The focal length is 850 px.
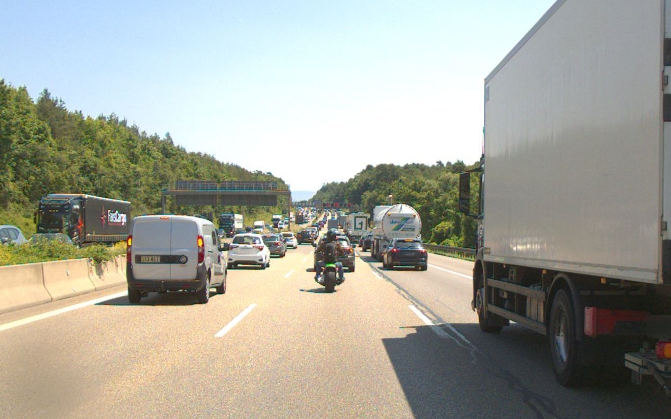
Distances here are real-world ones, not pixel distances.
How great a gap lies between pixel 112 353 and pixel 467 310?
8743mm

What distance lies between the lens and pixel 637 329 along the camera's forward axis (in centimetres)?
757

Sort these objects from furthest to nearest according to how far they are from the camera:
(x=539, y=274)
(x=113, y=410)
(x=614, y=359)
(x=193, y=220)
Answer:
(x=193, y=220)
(x=539, y=274)
(x=614, y=359)
(x=113, y=410)

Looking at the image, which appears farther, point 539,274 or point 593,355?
point 539,274

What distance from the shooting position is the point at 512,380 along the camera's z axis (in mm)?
9111

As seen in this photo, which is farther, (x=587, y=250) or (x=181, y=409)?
(x=587, y=250)

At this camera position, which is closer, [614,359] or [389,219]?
[614,359]

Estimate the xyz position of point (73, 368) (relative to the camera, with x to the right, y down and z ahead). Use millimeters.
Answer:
(-2997, 1727, 9767)

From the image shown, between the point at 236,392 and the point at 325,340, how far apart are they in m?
4.24

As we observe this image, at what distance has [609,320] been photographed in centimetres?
760

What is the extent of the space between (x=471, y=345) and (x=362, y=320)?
3713mm

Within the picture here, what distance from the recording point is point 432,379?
913cm

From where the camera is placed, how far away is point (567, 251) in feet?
28.7

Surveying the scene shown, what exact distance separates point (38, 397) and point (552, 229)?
5509 mm

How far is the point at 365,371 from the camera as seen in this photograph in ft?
31.3

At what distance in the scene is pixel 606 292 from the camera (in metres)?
8.05

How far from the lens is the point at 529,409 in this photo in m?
7.62

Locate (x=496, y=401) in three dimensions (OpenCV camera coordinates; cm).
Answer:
(151, 172, 793)

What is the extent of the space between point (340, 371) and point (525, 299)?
2857 mm

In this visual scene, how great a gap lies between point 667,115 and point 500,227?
614cm

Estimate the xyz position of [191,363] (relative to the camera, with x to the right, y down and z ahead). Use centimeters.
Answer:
(-171, 175, 1016)

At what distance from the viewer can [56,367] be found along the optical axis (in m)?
9.88

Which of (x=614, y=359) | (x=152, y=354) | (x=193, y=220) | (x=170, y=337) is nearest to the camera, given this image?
(x=614, y=359)
